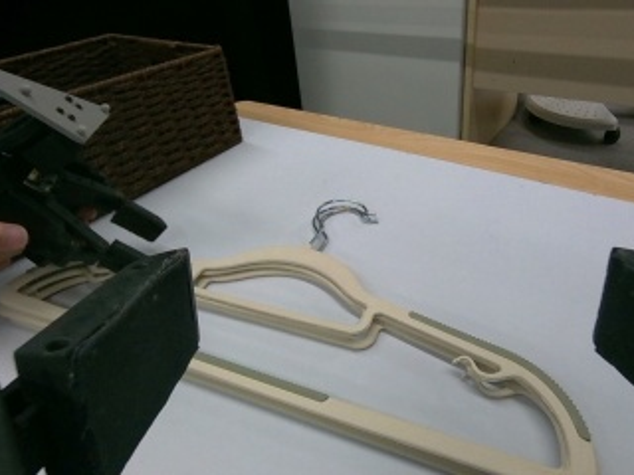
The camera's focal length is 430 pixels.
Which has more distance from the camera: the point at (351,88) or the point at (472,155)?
The point at (351,88)
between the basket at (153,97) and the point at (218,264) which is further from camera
The basket at (153,97)
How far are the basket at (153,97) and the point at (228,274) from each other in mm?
Roughly 232 millimeters
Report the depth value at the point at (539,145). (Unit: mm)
Roughly 1682 millimeters
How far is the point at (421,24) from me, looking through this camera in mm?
Roughly 1406 millimeters
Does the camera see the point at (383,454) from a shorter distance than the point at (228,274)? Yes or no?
Yes
